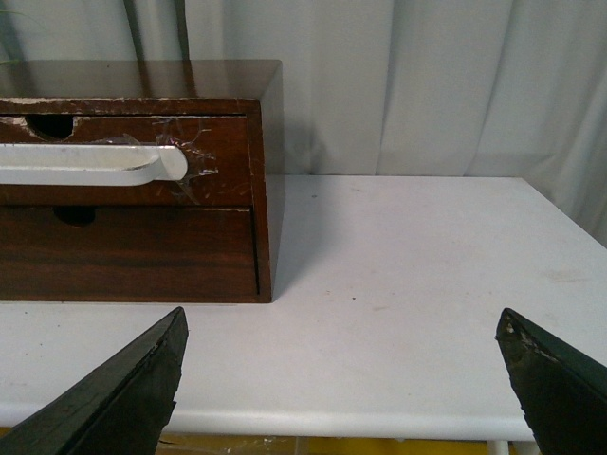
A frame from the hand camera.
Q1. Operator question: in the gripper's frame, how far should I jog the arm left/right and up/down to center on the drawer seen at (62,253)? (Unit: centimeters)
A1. Move 24.1 centimeters left and 12.9 centimeters down.

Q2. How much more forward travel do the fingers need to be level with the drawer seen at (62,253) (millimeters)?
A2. About 225 millimeters along the axis.

